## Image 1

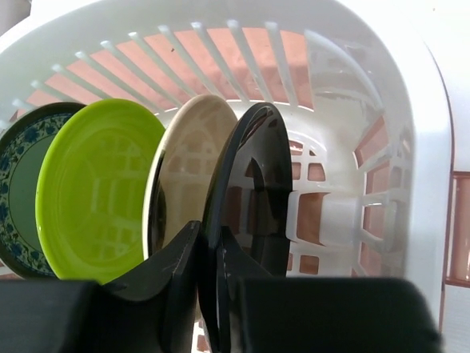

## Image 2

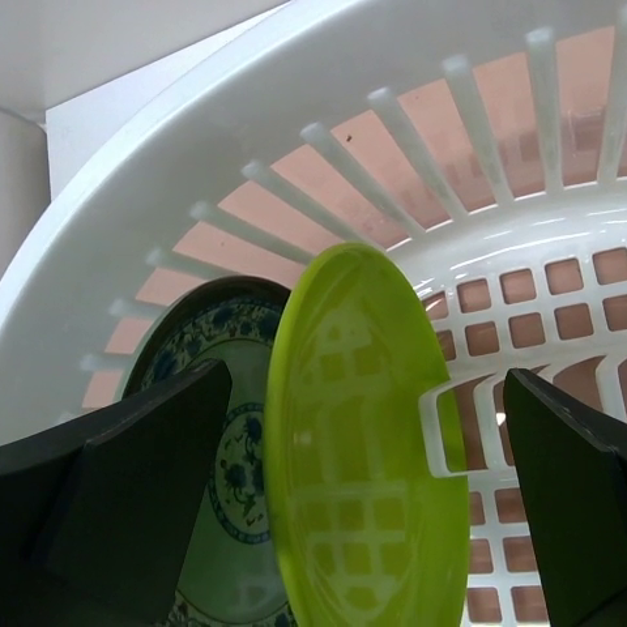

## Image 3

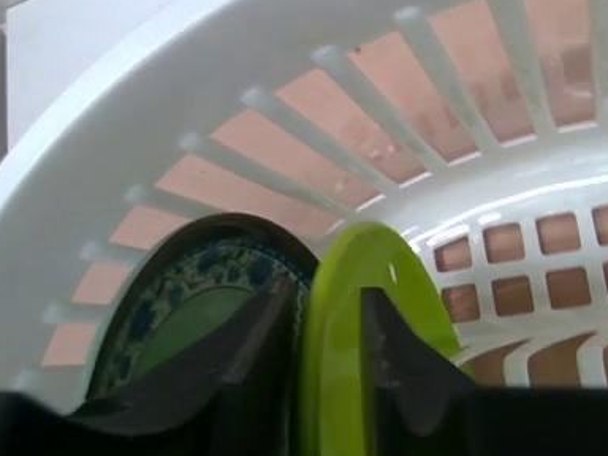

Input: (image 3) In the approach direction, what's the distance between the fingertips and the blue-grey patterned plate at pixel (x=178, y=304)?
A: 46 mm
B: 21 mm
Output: B
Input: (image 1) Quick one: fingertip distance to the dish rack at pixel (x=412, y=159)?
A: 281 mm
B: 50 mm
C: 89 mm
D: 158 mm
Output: C
